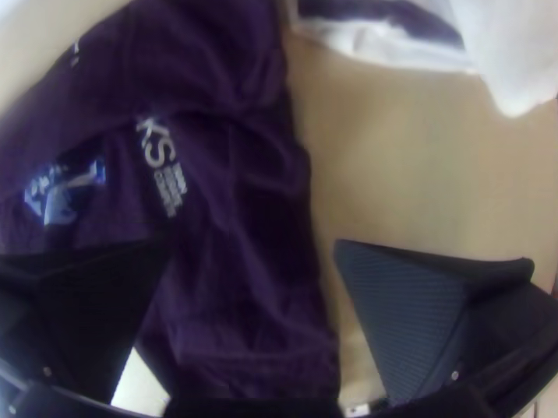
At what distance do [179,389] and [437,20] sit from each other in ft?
1.42

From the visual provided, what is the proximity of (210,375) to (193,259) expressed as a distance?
14.3 centimetres

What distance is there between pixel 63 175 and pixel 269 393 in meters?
0.31

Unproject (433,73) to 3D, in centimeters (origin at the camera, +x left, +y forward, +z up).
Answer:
(-13.9, 18.3, 11.2)

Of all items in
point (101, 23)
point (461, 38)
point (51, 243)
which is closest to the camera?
point (461, 38)

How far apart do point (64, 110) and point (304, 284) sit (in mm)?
254

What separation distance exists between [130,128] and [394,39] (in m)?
0.24

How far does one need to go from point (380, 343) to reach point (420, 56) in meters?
0.21

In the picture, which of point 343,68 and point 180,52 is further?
point 343,68

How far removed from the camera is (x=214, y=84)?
0.17 meters

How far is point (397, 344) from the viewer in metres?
0.07

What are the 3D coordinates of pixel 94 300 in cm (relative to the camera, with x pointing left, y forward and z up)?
(4.7, 5.5, -2.6)

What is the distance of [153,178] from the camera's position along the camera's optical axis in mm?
211

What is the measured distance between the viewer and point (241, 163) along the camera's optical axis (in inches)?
6.94

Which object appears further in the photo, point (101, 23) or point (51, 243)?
point (51, 243)

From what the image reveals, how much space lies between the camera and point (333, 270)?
0.22 m

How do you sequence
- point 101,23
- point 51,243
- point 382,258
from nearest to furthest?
point 382,258 → point 101,23 → point 51,243

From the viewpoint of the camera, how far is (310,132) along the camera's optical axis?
204 mm

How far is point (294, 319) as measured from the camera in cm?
20.2

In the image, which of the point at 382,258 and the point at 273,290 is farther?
the point at 273,290

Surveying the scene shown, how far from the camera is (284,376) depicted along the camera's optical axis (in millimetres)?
237

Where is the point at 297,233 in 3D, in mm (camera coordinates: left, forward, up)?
(-14, 202, -19)

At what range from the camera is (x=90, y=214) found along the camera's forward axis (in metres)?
0.22
